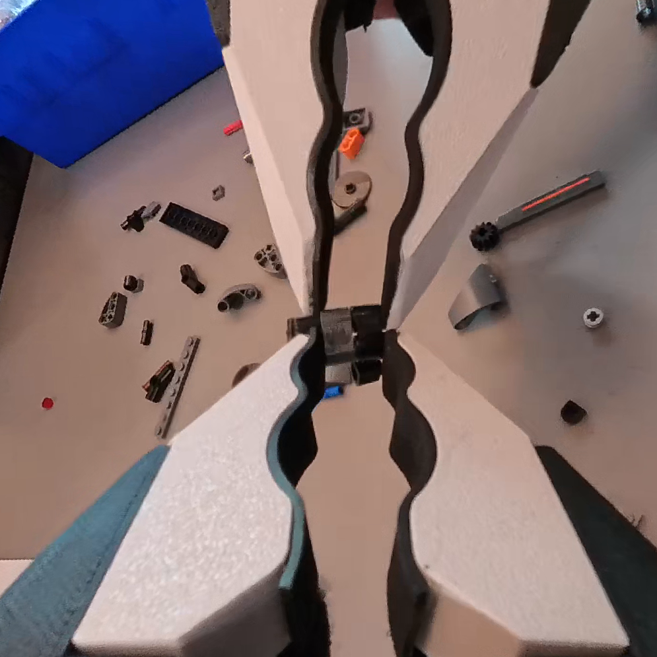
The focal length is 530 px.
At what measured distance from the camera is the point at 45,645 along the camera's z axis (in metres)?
0.06

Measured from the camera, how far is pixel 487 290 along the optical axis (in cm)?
23.7

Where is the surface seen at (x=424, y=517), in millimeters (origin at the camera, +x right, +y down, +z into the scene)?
(15, 29, 76)

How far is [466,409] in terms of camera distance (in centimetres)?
10.0

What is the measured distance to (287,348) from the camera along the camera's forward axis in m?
0.12

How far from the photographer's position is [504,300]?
9.48 inches

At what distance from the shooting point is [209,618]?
6.2 cm

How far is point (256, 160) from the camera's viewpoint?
133mm

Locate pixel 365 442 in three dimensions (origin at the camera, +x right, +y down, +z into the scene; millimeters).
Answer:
(19, 56, 248)

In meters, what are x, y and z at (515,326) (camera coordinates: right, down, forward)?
(0.084, 0.001, 0.234)

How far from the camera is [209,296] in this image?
343 millimetres

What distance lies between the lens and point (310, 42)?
12.0cm

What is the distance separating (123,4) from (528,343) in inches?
13.27
